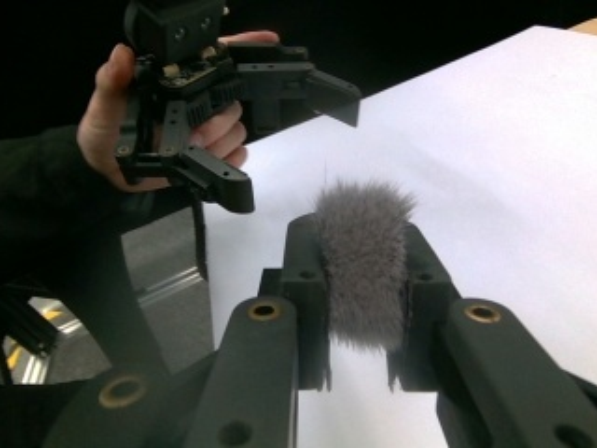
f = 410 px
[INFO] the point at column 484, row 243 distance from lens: 28.7cm
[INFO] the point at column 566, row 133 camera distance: 34.8cm
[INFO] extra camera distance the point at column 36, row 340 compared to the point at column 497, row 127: 105.1cm
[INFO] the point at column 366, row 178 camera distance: 39.4cm
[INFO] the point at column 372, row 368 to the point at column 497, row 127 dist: 27.6cm
